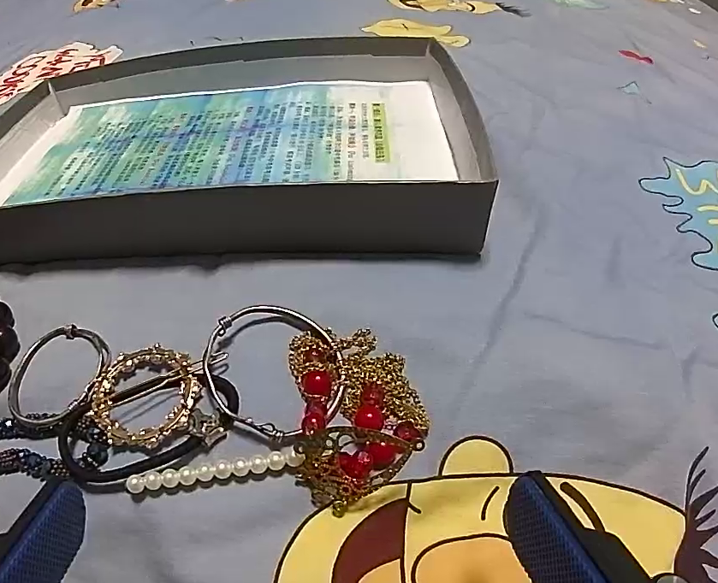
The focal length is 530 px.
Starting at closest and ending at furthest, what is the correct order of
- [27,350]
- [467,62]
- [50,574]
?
[50,574], [27,350], [467,62]

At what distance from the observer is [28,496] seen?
0.148m

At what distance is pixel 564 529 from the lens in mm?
87

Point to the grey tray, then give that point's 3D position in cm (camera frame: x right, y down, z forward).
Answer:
(212, 226), at (-5.9, -2.7, 20.8)

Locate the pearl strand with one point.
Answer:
(212, 474)

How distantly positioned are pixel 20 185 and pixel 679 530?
0.378 meters

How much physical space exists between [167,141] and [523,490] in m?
0.286

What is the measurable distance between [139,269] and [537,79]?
324mm

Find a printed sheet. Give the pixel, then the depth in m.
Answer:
[229,140], 0.299 m

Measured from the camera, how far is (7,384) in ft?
0.581

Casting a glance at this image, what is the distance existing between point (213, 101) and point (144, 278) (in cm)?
18.4

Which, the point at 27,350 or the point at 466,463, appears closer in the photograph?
the point at 466,463

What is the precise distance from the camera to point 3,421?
16.6 centimetres

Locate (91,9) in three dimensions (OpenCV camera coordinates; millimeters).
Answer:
(-355, -407, 593)

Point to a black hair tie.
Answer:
(101, 461)

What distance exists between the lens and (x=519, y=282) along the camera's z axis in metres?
0.210

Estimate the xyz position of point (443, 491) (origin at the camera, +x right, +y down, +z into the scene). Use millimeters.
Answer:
(27, 61, 153)

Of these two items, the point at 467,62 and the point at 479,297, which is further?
the point at 467,62

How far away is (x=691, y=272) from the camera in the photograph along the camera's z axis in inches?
8.95

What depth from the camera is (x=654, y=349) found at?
18.4 centimetres

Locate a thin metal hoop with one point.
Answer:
[268, 367]

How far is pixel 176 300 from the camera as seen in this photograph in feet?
0.666
